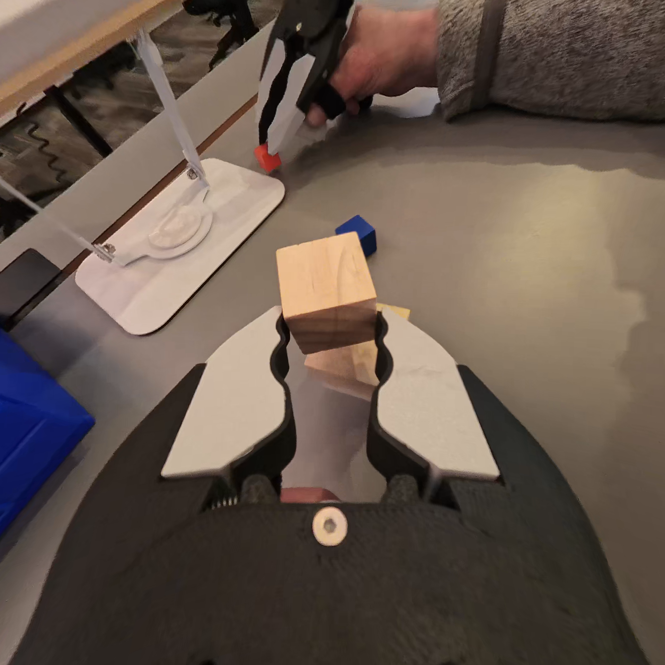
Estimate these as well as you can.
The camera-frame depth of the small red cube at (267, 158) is 12.4 inches.
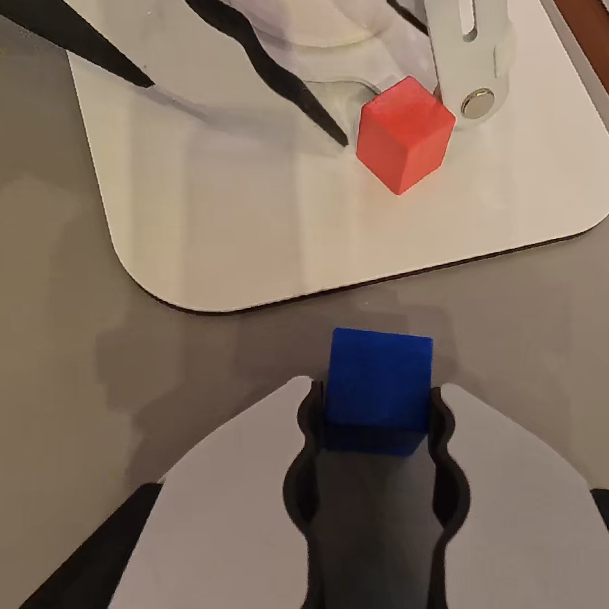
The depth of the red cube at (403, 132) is 6.8 inches.
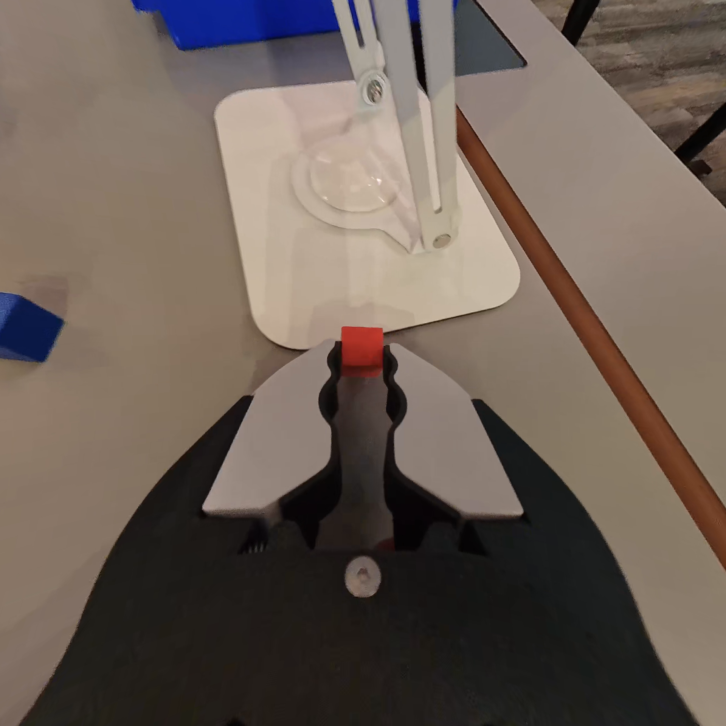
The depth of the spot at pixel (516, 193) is 8.9 inches.
